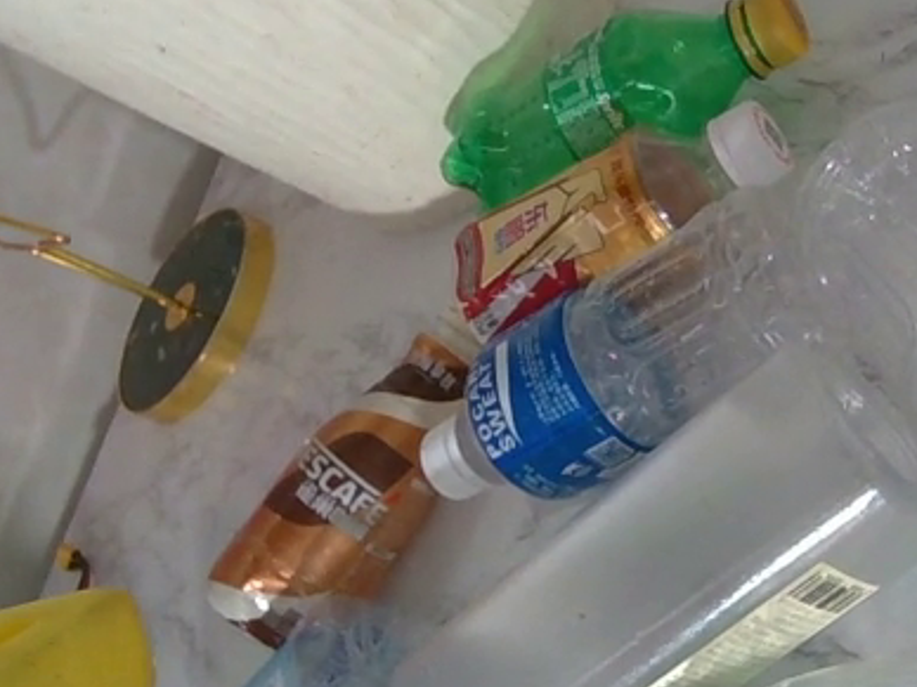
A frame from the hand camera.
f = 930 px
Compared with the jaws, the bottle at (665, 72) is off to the right.
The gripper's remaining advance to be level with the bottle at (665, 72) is 11.1 in.
